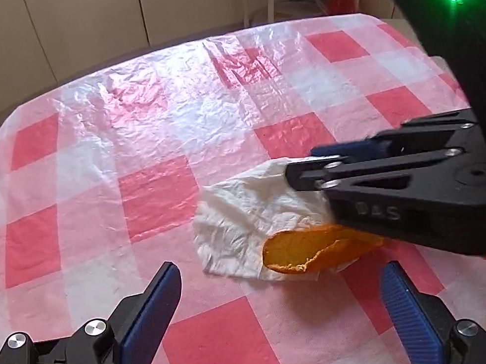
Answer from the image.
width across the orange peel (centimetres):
2.4
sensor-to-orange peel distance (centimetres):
15.6
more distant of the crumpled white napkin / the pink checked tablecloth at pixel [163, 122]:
pink checked tablecloth
